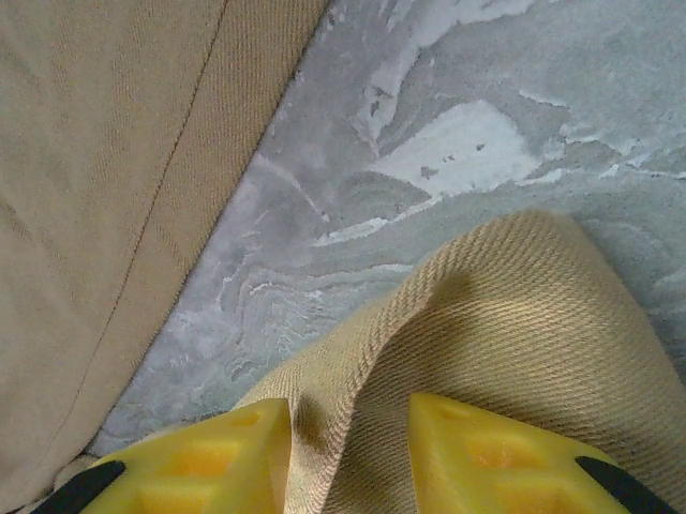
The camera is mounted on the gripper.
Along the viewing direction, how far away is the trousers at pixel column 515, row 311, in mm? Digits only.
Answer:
78
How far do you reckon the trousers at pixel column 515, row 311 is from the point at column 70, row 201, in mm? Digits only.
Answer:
187
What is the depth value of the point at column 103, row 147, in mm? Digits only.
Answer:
157
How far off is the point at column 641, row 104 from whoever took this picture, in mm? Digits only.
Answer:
75
